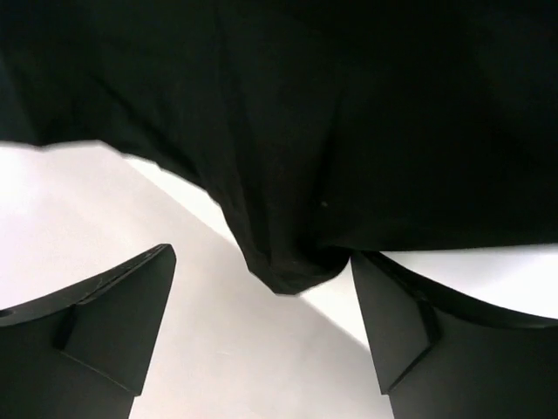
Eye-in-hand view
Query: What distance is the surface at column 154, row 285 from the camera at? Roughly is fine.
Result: It's about 5 in away.
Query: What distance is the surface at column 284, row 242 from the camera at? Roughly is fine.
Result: It's about 5 in away.
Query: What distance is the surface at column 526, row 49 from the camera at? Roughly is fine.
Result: It's about 3 in away.
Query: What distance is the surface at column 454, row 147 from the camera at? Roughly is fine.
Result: It's about 4 in away.
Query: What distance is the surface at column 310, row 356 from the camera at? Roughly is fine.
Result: It's about 11 in away.
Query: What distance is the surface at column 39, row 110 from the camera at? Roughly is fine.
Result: It's about 6 in away.
